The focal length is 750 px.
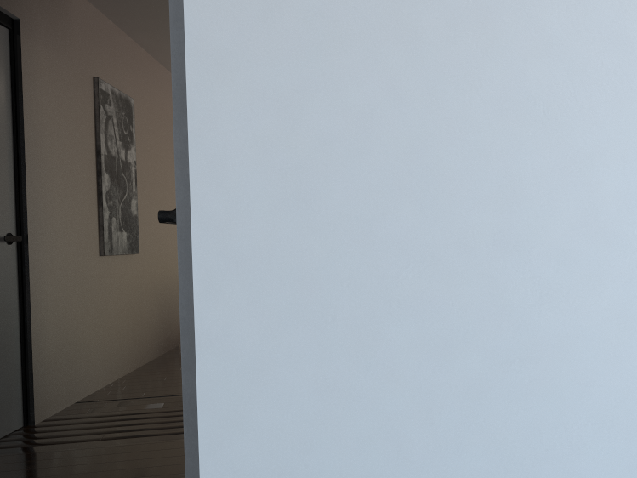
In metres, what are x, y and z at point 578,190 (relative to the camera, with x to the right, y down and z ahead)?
(0.35, -0.07, 0.98)

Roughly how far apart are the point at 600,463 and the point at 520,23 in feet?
2.00

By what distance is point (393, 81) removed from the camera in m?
1.00

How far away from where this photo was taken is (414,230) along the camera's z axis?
100 centimetres

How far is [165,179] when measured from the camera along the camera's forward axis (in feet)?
22.3

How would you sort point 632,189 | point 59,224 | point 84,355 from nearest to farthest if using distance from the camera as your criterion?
point 632,189 < point 59,224 < point 84,355

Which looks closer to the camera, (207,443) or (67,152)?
(207,443)

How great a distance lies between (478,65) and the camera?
3.26 ft

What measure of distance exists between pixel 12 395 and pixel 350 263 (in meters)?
3.40

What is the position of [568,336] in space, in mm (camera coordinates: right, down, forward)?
(339, 133, 985)

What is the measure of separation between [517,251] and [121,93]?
4.97m

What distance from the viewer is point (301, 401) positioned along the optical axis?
100cm

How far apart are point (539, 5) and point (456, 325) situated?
1.47 feet

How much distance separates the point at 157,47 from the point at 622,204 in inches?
224

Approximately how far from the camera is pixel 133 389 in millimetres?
4920

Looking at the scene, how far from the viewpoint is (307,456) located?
1005 millimetres

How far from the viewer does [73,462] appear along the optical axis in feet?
10.9

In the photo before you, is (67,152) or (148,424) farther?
(67,152)

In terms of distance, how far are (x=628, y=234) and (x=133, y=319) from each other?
5138mm

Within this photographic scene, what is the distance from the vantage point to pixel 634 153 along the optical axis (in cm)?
98

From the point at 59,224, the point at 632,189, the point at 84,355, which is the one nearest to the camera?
the point at 632,189

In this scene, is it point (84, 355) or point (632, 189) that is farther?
point (84, 355)

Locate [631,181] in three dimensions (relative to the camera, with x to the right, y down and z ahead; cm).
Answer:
(43, -8, 98)
